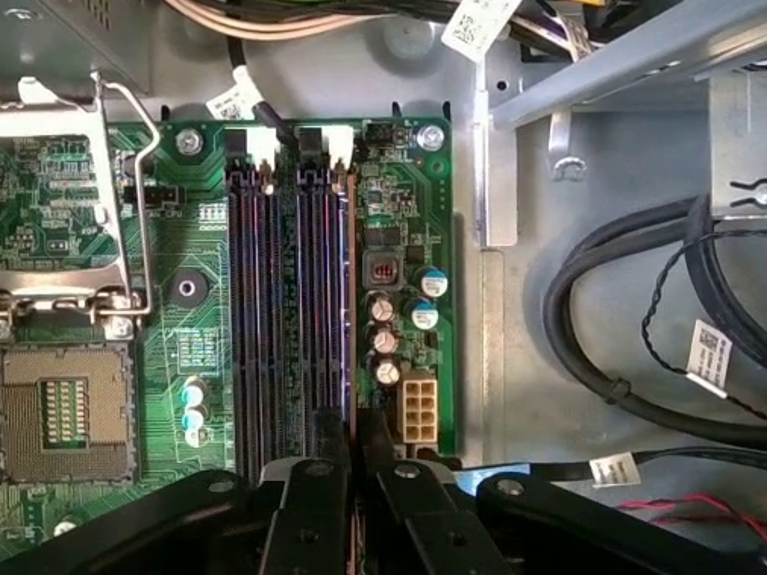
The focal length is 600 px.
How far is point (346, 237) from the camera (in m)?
0.17
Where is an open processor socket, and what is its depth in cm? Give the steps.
Location: (65, 404)
Edge pixels: (62, 348), (66, 483)
Size in the image = sqrt((66 - 62)^2 + (483 - 348)^2) = 135 px
True size: about 4.1 cm
Depth = focal length * true size / size in the image = 600 * 4.1 / 135 = 18.2 cm
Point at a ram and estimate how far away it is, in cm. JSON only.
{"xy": [340, 308], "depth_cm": 17.2}
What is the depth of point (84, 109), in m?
0.15
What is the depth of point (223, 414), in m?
0.18
